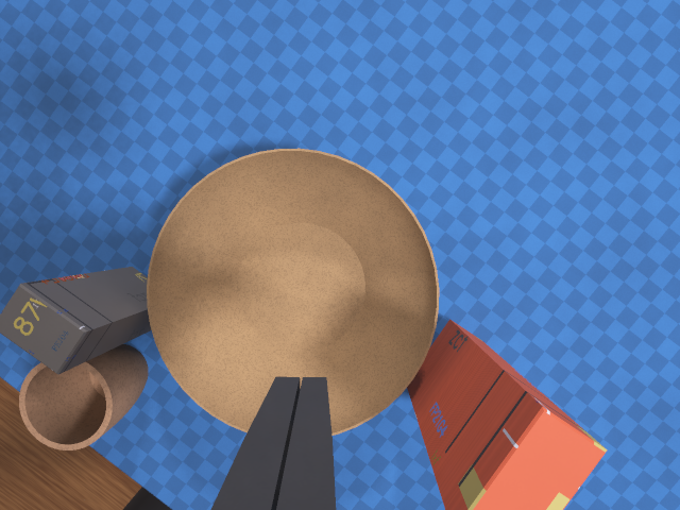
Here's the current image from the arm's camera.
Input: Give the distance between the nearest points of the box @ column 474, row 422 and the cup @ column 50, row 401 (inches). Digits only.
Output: 6.0
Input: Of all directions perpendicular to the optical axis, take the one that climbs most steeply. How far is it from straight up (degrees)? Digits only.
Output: 86
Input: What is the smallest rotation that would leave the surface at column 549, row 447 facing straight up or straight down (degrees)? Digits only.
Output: 0
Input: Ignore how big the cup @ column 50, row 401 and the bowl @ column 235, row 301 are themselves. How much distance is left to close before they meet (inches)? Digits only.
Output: 1.0
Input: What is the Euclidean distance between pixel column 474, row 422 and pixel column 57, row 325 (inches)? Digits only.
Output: 6.7
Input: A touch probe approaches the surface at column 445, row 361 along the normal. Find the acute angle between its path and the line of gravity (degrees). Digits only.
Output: 90
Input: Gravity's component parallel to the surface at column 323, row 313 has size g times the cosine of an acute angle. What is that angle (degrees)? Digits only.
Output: 90
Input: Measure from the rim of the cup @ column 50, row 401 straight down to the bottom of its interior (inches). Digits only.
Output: 1.9
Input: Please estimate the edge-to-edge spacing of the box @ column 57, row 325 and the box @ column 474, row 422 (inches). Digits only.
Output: 5.9
